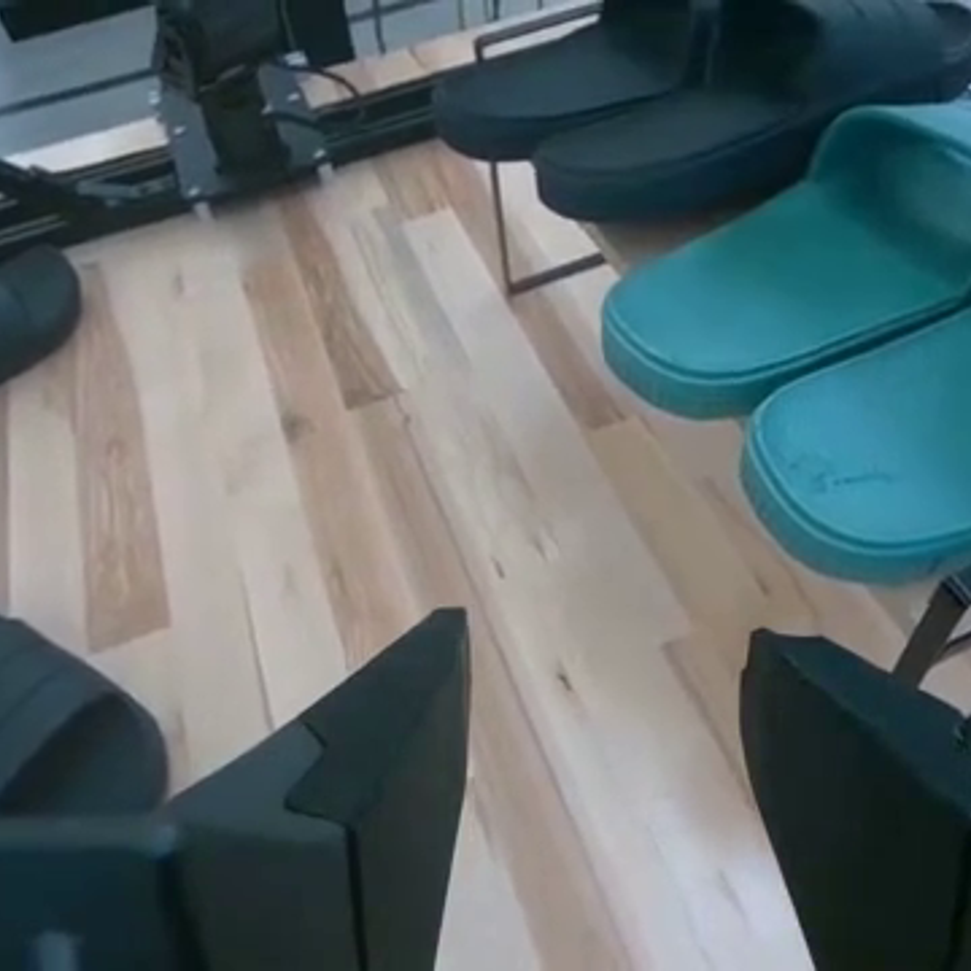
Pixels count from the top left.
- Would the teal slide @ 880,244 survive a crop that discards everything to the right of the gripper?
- no
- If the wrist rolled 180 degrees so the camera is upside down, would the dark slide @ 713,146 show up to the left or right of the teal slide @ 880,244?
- right
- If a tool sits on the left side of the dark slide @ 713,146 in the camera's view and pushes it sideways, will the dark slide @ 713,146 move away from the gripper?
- yes
